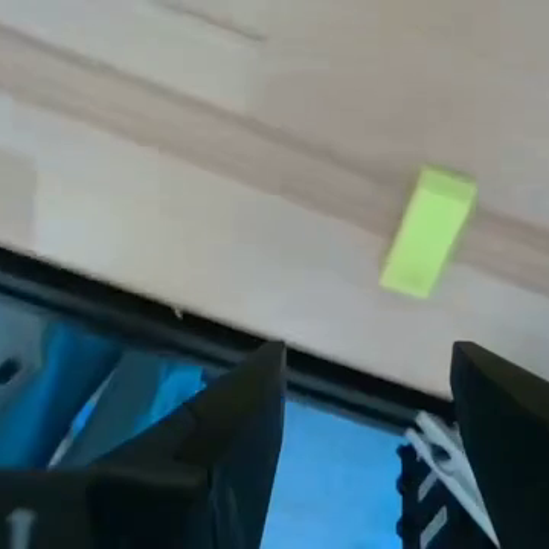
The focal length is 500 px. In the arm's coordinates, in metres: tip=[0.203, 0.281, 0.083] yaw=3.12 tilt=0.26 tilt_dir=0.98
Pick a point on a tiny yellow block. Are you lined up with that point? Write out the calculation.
Tiny yellow block: pixel (427, 232)
Where the gripper would land: (388, 194)
Gap right in the picture ~ 0.015 m
Gap up in the picture ~ -0.011 m
Picture right, in the arm's axes = (cos(yaw), sin(yaw)) = (cos(3.12), sin(3.12)) = (-1.000, 0.022)
Picture up, in the arm's axes = (-sin(yaw), cos(yaw)) = (-0.022, -1.000)
Move = gap right * picture right + gap up * picture up = 0.015 * (-1.000, 0.022) + (-0.011) * (-0.022, -1.000) = (-0.015, 0.011) m
Target = tip + move = (0.203, 0.281) + (-0.015, 0.011) = (0.188, 0.292) m
Distance to move = sqrt((-0.015)**2 + 0.011**2) = 0.019 m
Lined up (within 0.02 m)? 0.019 < 0.02, so yes
